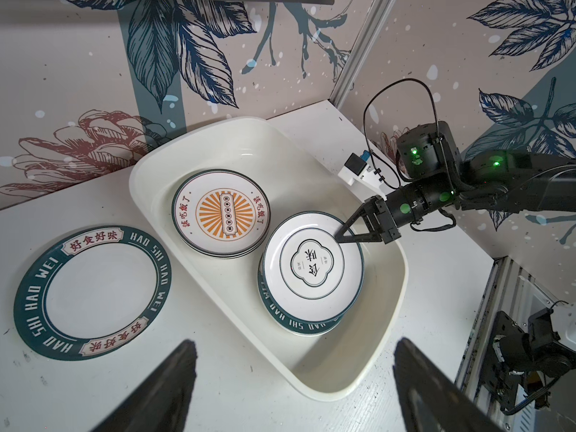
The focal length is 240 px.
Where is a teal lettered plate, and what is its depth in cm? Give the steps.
Location: (93, 290)
Edge pixels: (55, 243), (129, 341)
Apparent size = sqrt((129 - 55)**2 + (341 - 243)**2) = 123 px
Real size ~ 17.7 cm
Distance = focal length * real size / apparent size = 240 * 17.7 / 123 = 34.5 cm
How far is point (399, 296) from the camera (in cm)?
42.0
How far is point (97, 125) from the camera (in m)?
0.408
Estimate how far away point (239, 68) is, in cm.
53.4
